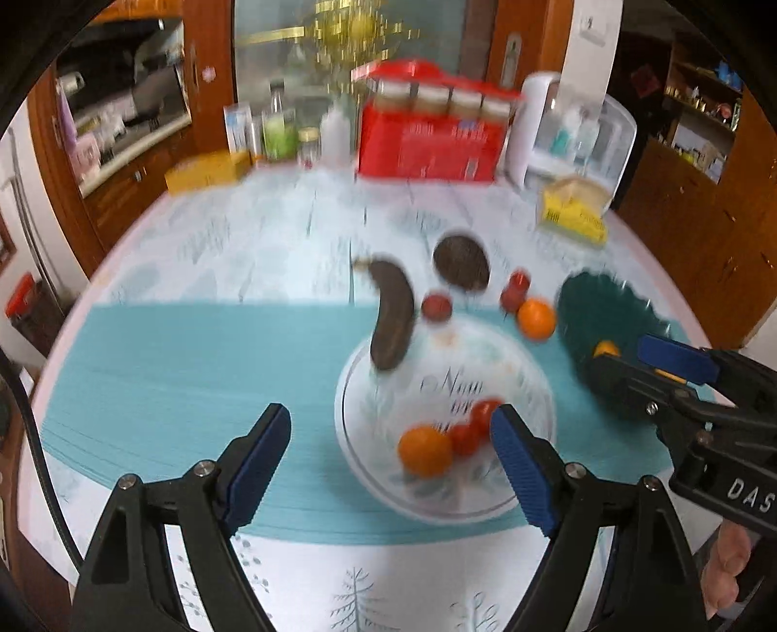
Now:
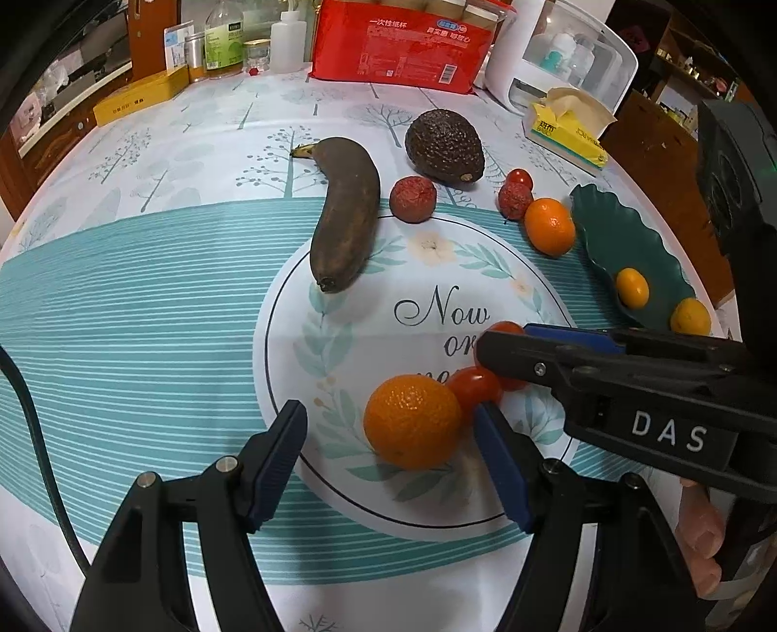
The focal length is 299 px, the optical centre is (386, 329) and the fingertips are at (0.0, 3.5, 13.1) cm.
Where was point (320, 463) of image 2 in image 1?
[372, 472]
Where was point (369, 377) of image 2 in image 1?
[402, 424]
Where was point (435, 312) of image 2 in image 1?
[447, 386]
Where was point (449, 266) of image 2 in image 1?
[460, 353]
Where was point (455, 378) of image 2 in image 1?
[453, 428]
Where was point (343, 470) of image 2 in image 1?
[385, 477]
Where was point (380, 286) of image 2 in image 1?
[412, 369]
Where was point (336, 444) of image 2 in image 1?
[382, 461]
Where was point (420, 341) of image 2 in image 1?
[435, 404]
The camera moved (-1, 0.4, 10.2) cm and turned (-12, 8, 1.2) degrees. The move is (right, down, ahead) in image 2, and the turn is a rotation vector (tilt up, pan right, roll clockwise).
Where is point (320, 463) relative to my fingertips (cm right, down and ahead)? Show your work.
In image 1: (372, 472)
Lens distortion: too large to triangulate
Estimated depth ≈ 11.9 cm
Right of the camera ≈ -2.9 cm
Down from the camera ≈ 5.8 cm
From the fingertips = (right, down, depth) - fingertips = (-2.9, 5.8, 11.9) - (0.0, 3.5, 13.1) = (-2.9, 2.3, -1.2) cm
Between the fingers? no
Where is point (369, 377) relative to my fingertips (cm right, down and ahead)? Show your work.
In image 1: (402, 424)
Lens distortion: too large to triangulate
Estimated depth ≈ 14.2 cm
Right of the camera = (x - centre x) · depth / focal length = (369 - 386) · 14.2 / 299 = -0.8 cm
Down from the camera = (y - centre y) · depth / focal length = (377 - 329) · 14.2 / 299 = 2.3 cm
From the fingertips = (right, down, depth) - fingertips = (-0.8, 2.3, 14.2) - (0.0, 3.5, 13.1) = (-0.8, -1.2, 1.1) cm
Between the fingers? maybe
